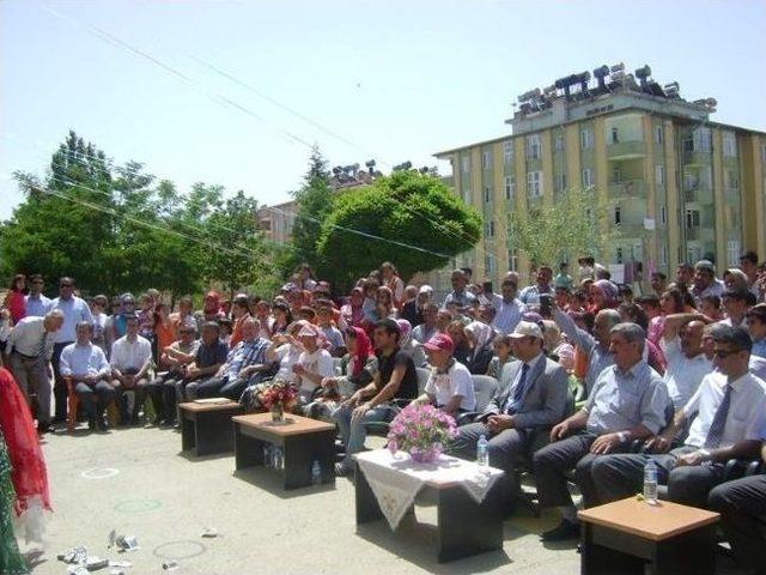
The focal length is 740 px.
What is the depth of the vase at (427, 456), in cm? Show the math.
Edges: (409, 455), (441, 453)
Real size: about 23.9 cm
Apparent size = sqrt((441 - 409)^2 + (455 - 453)^2) = 32 px
Depth = focal length * real size / apparent size = 740 * 23.9 / 32 = 552.7 cm
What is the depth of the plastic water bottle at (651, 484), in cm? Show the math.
Edges: (650, 458), (650, 504)
Real size: about 28.1 cm
Apparent size = 504 - 458 = 46 px
Depth = focal length * real size / apparent size = 740 * 28.1 / 46 = 452.0 cm
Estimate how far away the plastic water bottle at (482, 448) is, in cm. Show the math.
Edges: (482, 434), (483, 465)
Real size: about 24.1 cm
Apparent size = sqrt((483 - 482)^2 + (465 - 434)^2) = 31 px
Depth = focal length * real size / apparent size = 740 * 24.1 / 31 = 575.3 cm
